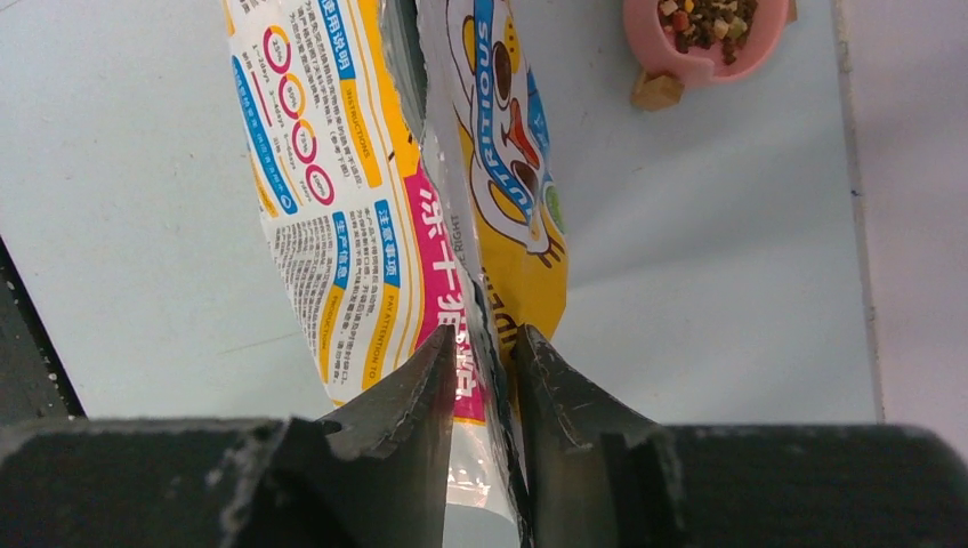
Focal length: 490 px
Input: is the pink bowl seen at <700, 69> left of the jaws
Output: No.
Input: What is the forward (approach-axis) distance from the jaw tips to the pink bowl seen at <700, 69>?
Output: 27.2 cm.
